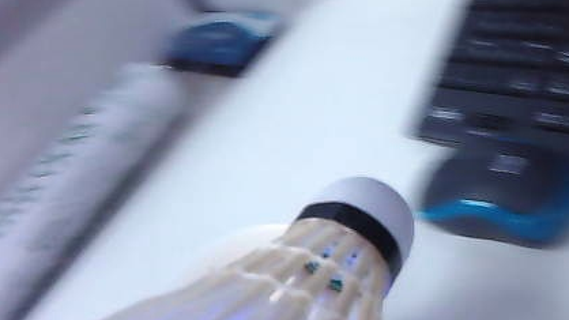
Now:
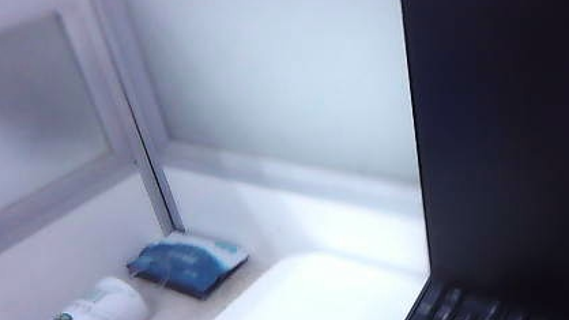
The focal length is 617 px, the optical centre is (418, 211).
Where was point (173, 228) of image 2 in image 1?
[200, 9]
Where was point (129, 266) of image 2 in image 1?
[163, 57]
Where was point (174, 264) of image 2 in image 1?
[205, 45]
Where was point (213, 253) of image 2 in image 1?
[243, 25]
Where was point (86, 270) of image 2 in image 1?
[114, 65]
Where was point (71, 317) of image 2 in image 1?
[100, 109]
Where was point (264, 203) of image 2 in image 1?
out of view
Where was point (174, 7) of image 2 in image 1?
out of view
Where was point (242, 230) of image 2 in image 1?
out of view
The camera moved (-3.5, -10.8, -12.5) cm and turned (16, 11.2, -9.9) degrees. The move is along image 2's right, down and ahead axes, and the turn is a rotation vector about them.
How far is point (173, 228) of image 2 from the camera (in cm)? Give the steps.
Same point in image 1: (200, 9)
Lens distortion: small
Without the rotation = (200, 9) rotated by (-16, -11.2, 9.9) degrees = (97, 133)
Disparity in y = 133 - 228 = -95 px
Pixels from centre = 133 - 211 = -78 px
Depth = (focal length * move down - pixels from centre * move ahead) / disparity = (617 * (-10.8) - (-78) * (-12.5)) / (-95) = (-6663.6 - 975) / (-95) = -7638.6 / (-95) = 80.4 cm
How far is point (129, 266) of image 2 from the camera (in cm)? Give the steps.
Same point in image 1: (163, 57)
Lens distortion: small
Without the rotation = (163, 57) rotated by (-16, -11.2, 9.9) degrees = (41, 171)
Disparity in y = 171 - 266 = -95 px
Pixels from centre = 171 - 211 = -40 px
Depth = (focal length * move down - pixels from centre * move ahead) / disparity = (617 * (-10.8) - (-40) * (-12.5)) / (-95) = (-6663.6 - 500) / (-95) = -7163.6 / (-95) = 75.4 cm
